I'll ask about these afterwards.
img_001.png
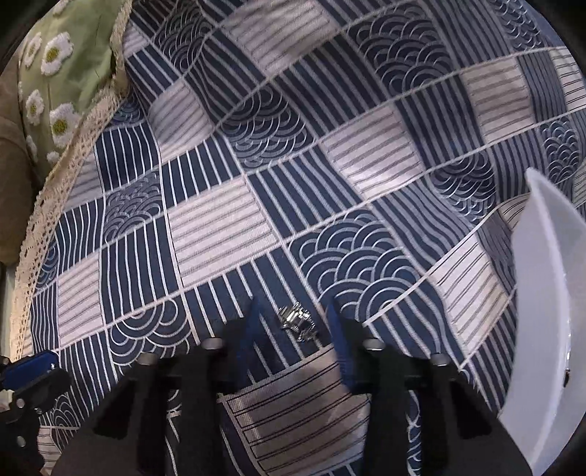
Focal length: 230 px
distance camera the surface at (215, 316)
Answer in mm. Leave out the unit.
127
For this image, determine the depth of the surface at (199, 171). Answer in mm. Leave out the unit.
188
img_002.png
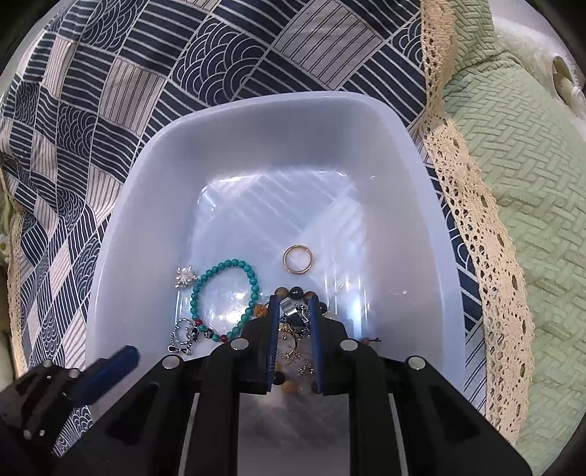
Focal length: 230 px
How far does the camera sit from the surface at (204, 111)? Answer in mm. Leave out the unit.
163
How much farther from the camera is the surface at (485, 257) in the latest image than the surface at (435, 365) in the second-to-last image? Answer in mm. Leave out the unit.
48
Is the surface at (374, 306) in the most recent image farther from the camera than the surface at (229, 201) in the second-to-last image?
no
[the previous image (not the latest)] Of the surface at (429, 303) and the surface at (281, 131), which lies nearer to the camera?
surface at (429, 303)
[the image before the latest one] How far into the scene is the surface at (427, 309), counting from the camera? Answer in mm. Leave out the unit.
125
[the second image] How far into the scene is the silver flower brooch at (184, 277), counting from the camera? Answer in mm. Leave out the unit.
170
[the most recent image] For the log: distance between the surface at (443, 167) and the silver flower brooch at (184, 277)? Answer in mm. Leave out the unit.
235
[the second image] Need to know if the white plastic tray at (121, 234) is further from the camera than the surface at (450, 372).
yes
